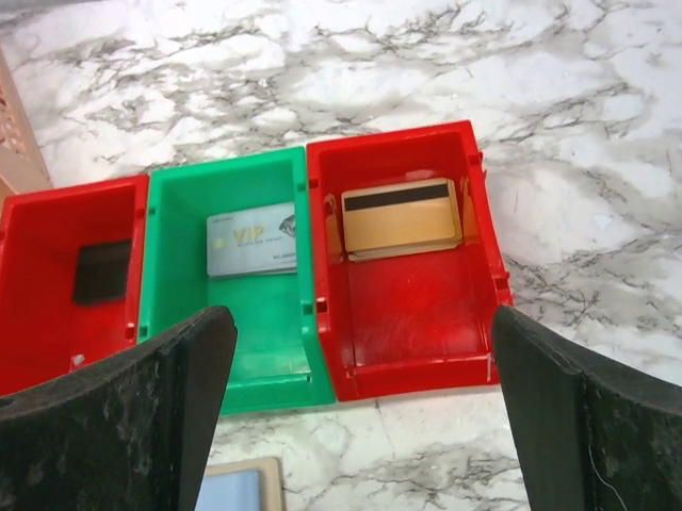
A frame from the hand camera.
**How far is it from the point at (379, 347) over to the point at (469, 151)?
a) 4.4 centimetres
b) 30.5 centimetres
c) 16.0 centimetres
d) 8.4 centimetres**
c

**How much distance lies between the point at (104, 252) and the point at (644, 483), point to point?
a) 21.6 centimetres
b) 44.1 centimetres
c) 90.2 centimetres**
b

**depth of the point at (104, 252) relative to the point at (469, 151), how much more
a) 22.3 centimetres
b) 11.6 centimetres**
b

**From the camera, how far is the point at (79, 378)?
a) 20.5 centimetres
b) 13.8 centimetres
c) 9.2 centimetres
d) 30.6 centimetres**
c

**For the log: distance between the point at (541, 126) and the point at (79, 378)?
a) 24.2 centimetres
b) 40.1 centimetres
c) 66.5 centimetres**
b

